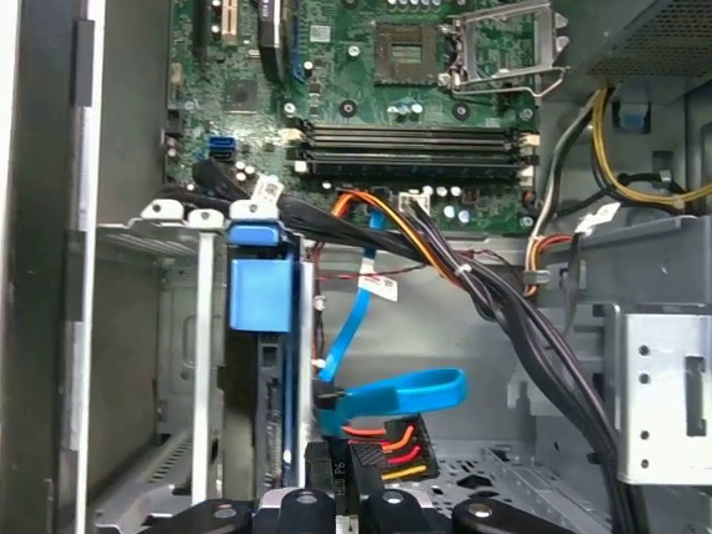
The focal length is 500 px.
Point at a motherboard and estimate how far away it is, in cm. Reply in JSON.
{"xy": [310, 76], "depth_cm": 32.6}
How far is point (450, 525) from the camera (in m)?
0.106
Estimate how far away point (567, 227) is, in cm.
33.0
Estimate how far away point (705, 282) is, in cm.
18.3
